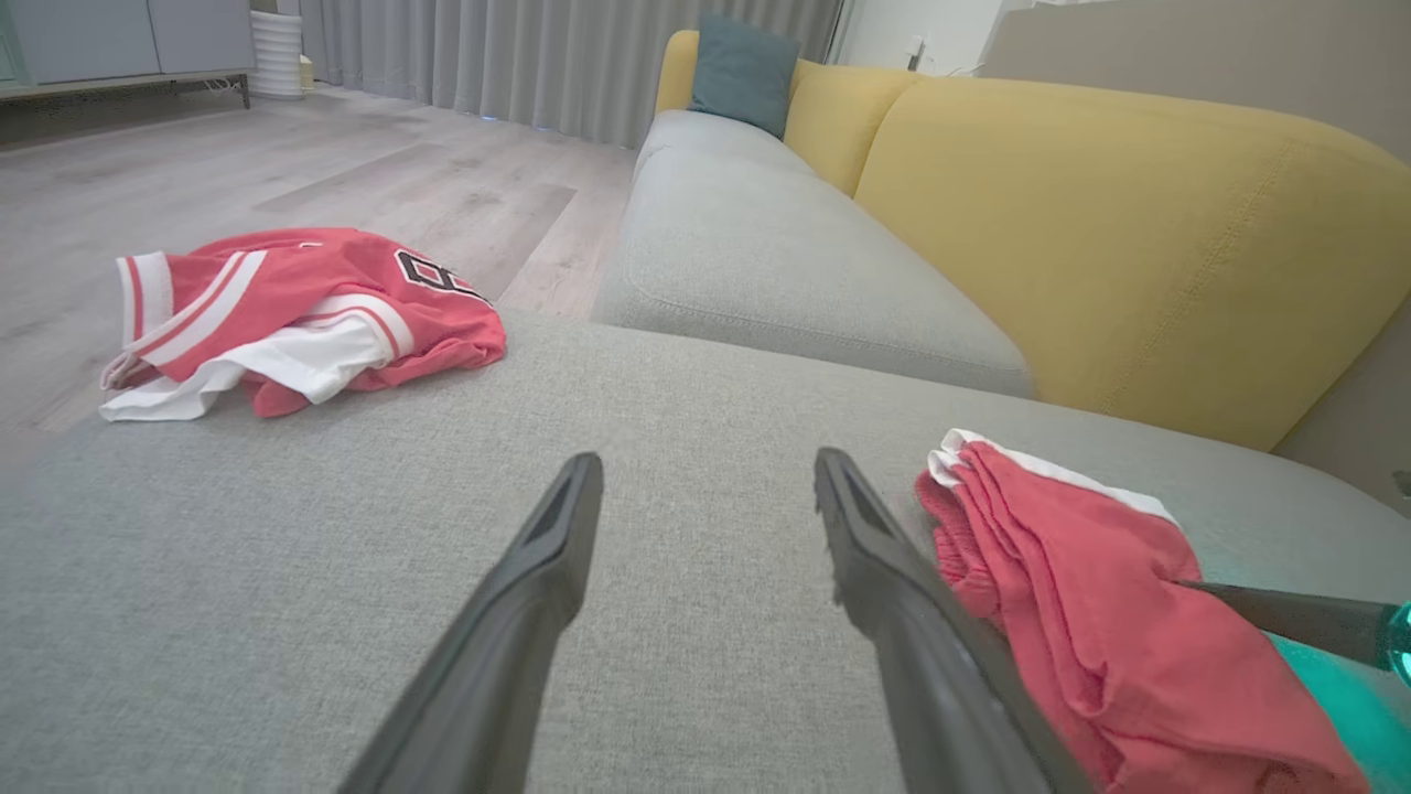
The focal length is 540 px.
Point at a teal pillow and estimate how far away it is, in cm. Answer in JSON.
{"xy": [746, 56], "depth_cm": 240.4}
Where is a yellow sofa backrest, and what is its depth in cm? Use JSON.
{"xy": [1169, 233], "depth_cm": 58.5}
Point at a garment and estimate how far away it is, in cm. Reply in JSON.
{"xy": [301, 312], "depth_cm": 30.0}
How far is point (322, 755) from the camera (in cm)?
15.3
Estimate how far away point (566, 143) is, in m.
3.121
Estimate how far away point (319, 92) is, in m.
2.943
